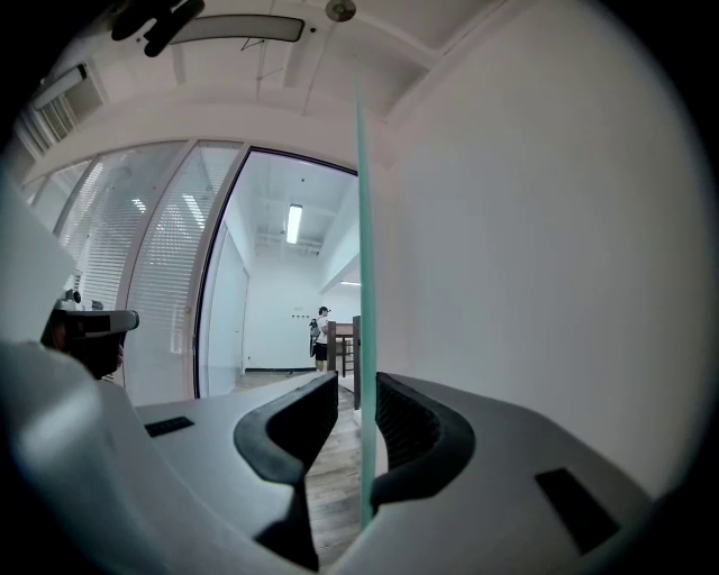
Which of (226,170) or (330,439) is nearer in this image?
(226,170)

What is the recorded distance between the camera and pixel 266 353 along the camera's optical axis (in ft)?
12.068

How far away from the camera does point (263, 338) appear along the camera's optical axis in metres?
3.712

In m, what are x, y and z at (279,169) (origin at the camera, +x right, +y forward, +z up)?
(-1.348, 2.372, 2.053)

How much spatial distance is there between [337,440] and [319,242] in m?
4.174

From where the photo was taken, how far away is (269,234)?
391.7cm

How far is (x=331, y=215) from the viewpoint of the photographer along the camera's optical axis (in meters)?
3.427

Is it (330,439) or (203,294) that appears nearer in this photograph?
(203,294)

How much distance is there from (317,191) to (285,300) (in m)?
2.711

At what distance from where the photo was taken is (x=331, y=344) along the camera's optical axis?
318.2 cm

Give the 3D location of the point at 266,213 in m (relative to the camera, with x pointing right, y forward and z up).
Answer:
(-2.020, 3.290, 1.666)

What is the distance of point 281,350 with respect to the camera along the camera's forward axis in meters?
3.850

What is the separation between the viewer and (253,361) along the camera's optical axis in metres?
3.480

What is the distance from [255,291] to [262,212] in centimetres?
188.9

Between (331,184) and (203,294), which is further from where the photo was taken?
(331,184)

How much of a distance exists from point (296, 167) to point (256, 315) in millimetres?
3319

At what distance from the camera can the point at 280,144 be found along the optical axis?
3.174ft

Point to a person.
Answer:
(321,336)
